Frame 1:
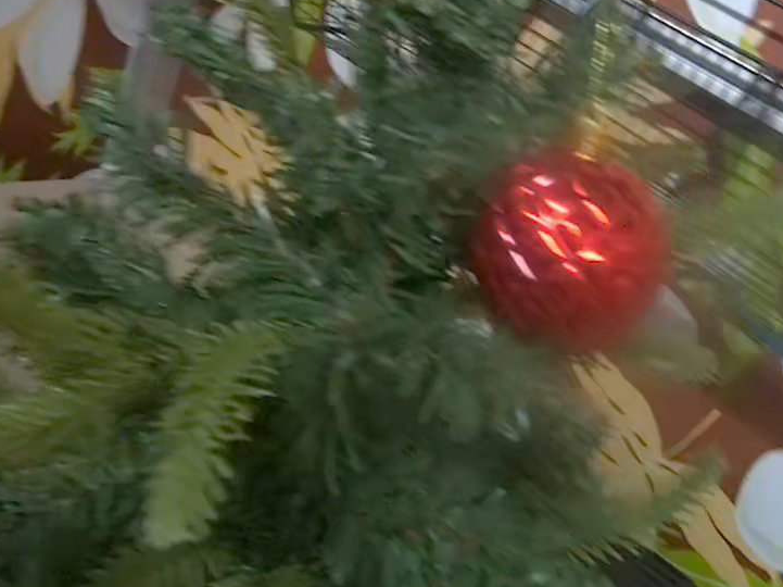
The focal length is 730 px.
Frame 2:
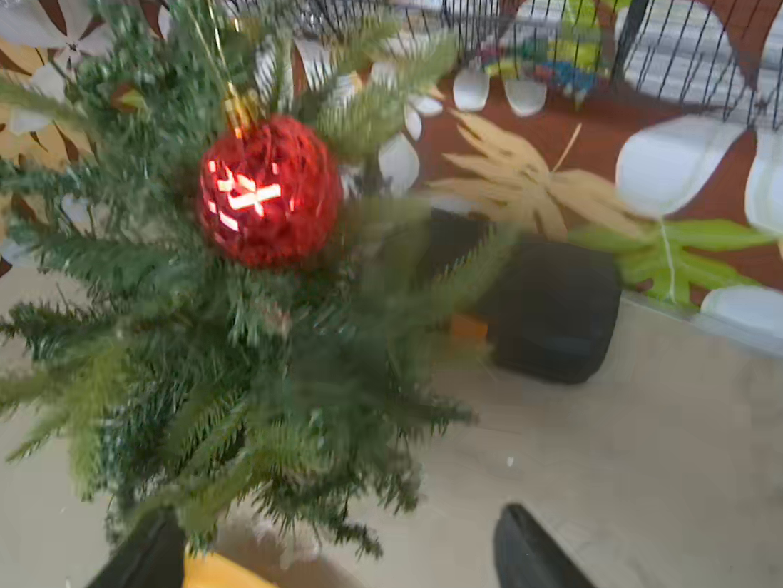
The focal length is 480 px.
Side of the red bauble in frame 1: right.
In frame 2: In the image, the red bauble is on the left.
